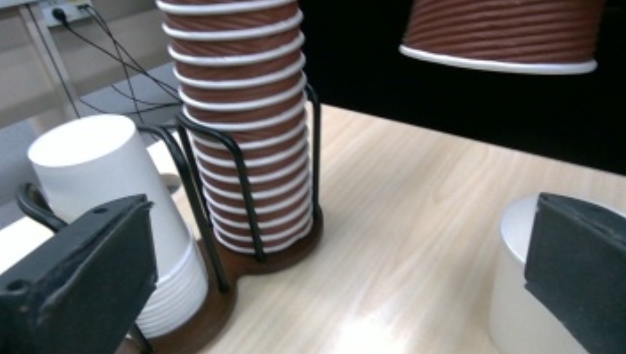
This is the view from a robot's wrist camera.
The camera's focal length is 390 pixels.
lens-to-pixel (379, 196) distance: 38 centimeters
deeper of pixel (98, 278) and pixel (297, 153): Pixel (297, 153)
pixel (144, 265) depth: 8 centimeters
pixel (440, 230) depth (from camera): 34 centimeters
distance camera to pixel (450, 180): 39 centimeters
real distance pixel (72, 139) to pixel (379, 196): 26 centimeters
